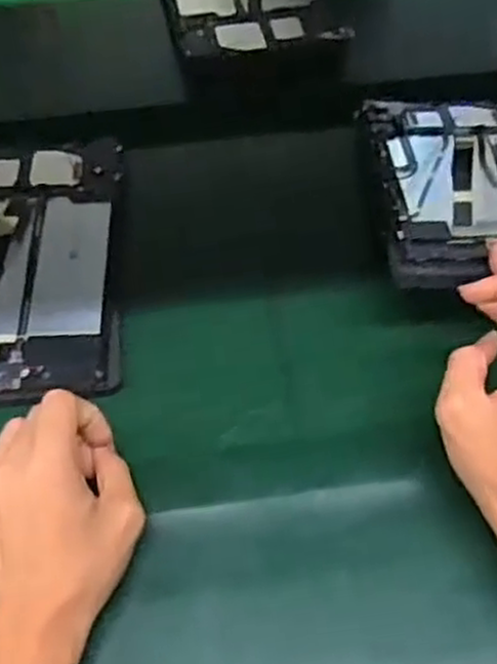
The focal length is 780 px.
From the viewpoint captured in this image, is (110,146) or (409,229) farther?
(110,146)

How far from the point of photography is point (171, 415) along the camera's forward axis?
1.744 feet

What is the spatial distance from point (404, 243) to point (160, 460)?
0.217 metres

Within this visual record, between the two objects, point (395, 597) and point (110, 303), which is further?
point (110, 303)

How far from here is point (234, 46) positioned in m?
0.726

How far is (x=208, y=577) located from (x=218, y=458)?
0.084 meters

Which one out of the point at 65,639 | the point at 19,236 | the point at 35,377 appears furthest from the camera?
the point at 19,236

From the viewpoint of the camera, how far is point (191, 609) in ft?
1.481

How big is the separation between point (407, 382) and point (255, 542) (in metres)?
0.146

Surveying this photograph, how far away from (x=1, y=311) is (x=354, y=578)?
31.1 centimetres

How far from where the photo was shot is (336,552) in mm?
461

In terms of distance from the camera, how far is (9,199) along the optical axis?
614mm

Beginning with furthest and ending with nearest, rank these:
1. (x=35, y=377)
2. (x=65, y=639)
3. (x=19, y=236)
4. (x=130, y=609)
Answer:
1. (x=19, y=236)
2. (x=35, y=377)
3. (x=130, y=609)
4. (x=65, y=639)

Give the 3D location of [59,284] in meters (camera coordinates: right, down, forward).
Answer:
(-0.141, -0.035, 0.584)

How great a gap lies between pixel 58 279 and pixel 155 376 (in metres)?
0.110

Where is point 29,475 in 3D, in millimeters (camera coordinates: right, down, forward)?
(-120, 79, 422)

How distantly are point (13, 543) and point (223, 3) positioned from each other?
21.81 inches

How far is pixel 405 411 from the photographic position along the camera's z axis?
507 mm

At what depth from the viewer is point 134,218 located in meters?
0.616

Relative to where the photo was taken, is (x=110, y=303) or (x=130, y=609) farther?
(x=110, y=303)

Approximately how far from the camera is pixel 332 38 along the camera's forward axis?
2.380ft

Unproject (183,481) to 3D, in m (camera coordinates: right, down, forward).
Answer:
(-0.042, 0.097, 0.501)

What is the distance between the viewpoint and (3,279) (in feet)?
1.915
